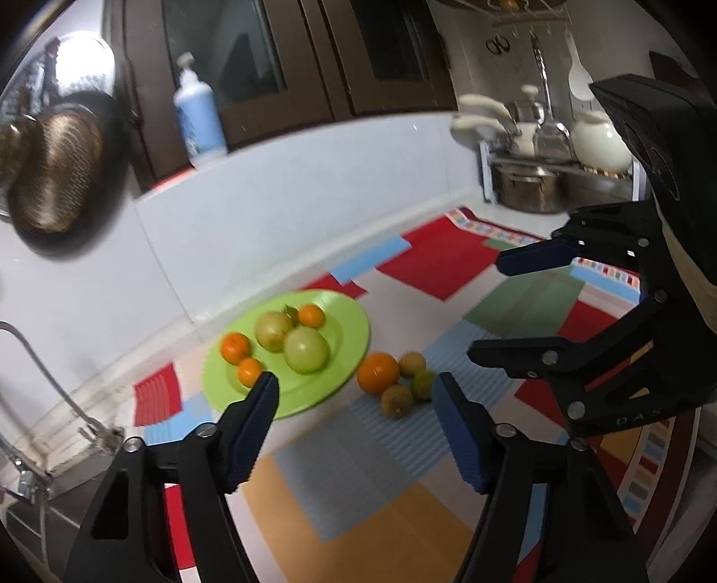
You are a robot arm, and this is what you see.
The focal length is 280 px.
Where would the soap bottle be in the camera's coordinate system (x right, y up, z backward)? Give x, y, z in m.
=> (-0.219, 0.275, -0.254)
